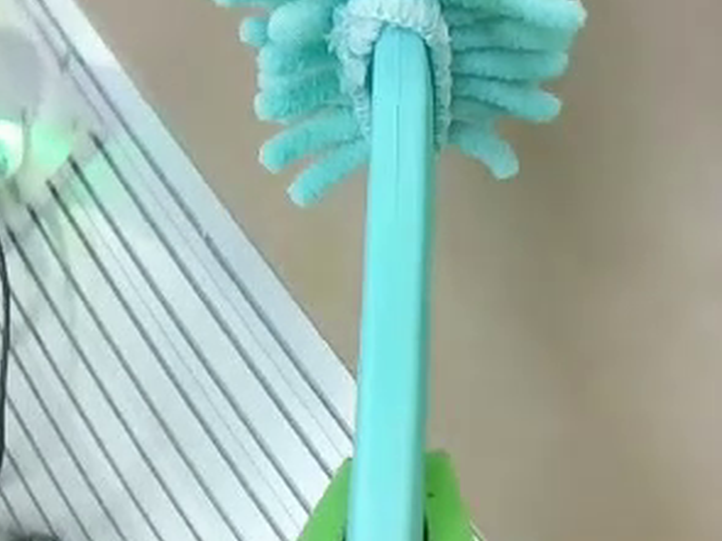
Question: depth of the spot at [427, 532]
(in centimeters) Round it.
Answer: It's roughly 12 centimeters from the lens.

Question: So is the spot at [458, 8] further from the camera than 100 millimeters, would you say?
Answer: yep

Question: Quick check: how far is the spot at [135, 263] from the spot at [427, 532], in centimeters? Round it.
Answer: Around 59 centimeters.

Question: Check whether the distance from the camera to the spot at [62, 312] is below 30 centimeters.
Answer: nope

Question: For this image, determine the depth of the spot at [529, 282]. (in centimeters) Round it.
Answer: It's 44 centimeters away.

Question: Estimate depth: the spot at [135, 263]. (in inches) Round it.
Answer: Maybe 27 inches.

